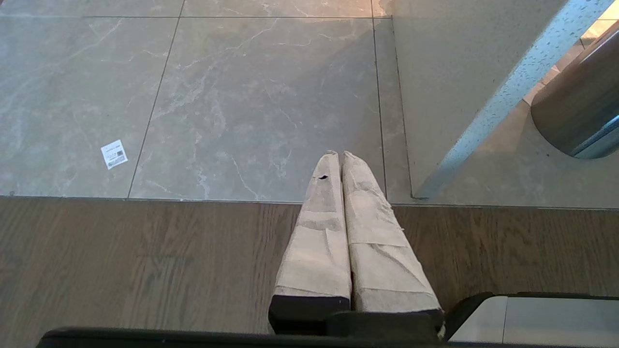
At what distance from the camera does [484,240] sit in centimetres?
69.8

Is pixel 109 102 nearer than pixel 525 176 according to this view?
No

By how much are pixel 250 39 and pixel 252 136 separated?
1.138ft

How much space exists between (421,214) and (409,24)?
18.79 inches

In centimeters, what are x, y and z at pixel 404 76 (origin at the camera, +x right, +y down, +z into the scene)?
(25.3, -27.5, 82.7)

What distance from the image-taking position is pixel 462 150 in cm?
52.1

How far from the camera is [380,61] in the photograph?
0.909 metres

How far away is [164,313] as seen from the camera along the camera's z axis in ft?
2.128

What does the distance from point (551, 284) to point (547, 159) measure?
306mm

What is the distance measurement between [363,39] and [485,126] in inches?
24.00

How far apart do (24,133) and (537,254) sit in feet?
4.241

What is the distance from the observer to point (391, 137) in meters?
0.805

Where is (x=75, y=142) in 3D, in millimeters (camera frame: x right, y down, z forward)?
(-606, -100, 812)

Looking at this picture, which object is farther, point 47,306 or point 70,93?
point 70,93

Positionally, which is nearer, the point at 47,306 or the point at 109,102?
the point at 47,306

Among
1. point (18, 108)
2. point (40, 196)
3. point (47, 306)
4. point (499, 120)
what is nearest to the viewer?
point (499, 120)

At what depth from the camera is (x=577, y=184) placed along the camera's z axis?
2.440ft

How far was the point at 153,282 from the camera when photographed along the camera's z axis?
26.47 inches

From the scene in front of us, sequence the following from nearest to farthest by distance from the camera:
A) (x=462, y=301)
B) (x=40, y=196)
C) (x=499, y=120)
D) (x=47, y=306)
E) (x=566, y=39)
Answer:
(x=566, y=39) → (x=499, y=120) → (x=462, y=301) → (x=47, y=306) → (x=40, y=196)

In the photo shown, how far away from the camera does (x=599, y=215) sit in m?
0.714

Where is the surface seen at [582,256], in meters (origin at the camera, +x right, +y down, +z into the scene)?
(0.602, 0.166, 0.681)

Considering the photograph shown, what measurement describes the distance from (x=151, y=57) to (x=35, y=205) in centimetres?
49.8

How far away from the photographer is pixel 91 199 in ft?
2.454
